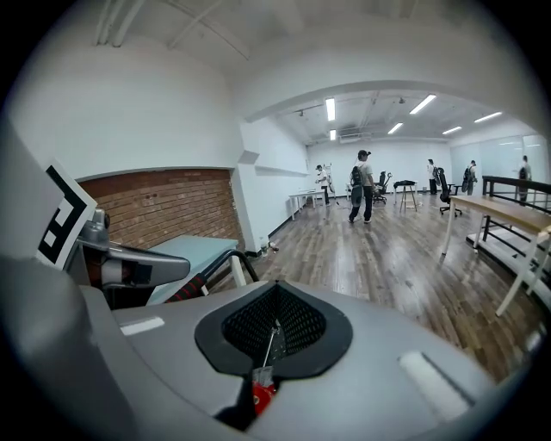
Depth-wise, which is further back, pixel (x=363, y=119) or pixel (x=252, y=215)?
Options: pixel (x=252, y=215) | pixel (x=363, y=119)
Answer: pixel (x=363, y=119)
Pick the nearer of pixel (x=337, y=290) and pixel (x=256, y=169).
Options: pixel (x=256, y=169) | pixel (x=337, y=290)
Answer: pixel (x=337, y=290)
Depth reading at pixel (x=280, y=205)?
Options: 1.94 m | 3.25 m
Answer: 3.25 m
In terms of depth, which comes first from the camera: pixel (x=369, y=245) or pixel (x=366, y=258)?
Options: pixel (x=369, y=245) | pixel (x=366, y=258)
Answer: pixel (x=366, y=258)
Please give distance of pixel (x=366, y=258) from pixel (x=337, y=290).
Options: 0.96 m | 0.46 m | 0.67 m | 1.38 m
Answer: 0.67 m
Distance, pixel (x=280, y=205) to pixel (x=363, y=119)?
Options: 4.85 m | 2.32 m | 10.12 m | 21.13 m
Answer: 4.85 m
